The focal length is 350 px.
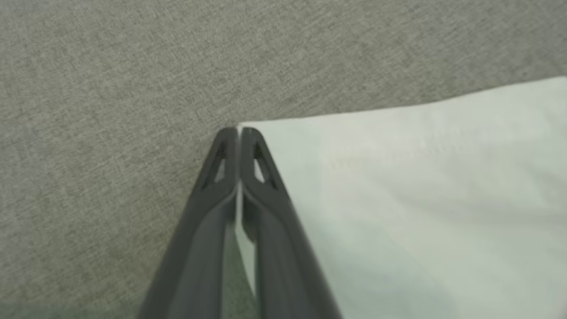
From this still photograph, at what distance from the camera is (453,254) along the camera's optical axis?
12.0 centimetres

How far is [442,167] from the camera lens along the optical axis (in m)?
0.127

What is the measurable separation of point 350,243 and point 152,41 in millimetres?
98

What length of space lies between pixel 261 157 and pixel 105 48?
0.243 feet

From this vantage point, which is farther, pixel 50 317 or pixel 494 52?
pixel 494 52

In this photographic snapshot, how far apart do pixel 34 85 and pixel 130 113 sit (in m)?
0.038

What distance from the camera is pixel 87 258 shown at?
0.328 ft

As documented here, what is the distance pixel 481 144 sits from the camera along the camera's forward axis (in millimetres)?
130

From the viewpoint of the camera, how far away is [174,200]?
108 millimetres

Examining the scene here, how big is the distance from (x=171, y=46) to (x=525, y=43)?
13.5 centimetres

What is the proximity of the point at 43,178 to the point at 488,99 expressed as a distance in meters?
0.156

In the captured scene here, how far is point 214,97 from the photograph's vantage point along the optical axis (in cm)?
11.6

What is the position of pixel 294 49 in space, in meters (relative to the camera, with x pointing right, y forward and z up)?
(0.004, 0.124, 0.041)

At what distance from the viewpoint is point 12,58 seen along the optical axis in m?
0.109

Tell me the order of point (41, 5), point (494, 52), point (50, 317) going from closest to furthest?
1. point (50, 317)
2. point (41, 5)
3. point (494, 52)

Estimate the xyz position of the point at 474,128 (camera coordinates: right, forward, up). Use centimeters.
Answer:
(6.6, 13.0, 1.1)

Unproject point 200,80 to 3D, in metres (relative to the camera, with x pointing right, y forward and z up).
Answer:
(-0.029, 0.117, 0.028)

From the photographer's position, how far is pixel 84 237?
0.101 meters

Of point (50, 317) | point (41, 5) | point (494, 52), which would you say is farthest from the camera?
point (494, 52)

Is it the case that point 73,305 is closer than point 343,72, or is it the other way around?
point 73,305

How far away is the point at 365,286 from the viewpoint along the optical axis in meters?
0.114

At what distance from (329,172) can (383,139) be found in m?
0.022
